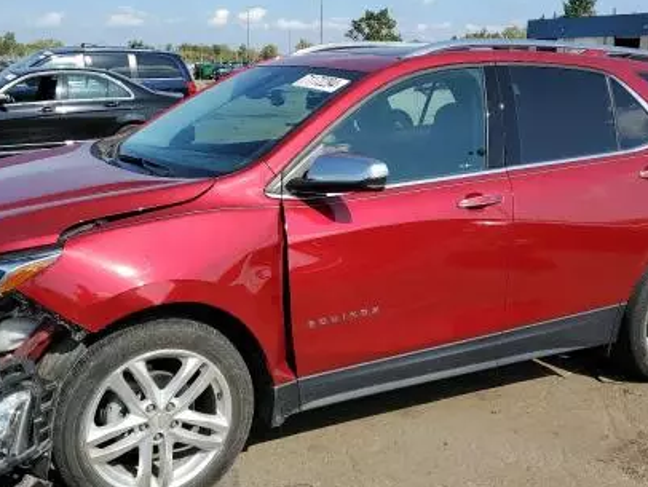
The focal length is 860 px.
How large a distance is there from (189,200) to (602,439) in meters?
2.37

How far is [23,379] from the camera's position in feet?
10.1

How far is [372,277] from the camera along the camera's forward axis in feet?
12.2

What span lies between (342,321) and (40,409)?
129 cm

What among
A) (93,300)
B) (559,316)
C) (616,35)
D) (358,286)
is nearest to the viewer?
(93,300)

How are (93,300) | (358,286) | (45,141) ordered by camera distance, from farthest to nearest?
(45,141)
(358,286)
(93,300)

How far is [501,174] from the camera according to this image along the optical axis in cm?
415

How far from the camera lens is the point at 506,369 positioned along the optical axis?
517cm

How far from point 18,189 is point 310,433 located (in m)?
1.79

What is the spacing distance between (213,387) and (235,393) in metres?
0.10

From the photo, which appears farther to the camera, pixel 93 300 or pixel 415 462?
pixel 415 462

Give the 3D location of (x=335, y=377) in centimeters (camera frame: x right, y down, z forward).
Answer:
(5, 59, 376)

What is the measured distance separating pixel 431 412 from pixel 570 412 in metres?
0.75

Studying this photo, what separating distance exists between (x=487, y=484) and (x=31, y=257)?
2150 millimetres

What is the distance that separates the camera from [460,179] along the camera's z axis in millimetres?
4025

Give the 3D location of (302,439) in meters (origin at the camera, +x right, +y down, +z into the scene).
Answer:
(-0.10, 0.96, 4.15)

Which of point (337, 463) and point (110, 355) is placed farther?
point (337, 463)

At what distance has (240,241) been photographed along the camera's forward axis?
11.3ft

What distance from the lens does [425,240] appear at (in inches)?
151

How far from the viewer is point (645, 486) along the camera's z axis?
378cm

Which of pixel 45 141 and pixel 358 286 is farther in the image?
pixel 45 141

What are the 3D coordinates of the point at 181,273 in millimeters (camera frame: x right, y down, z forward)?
(-545, 116, 3280)

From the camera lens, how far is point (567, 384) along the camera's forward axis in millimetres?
4961
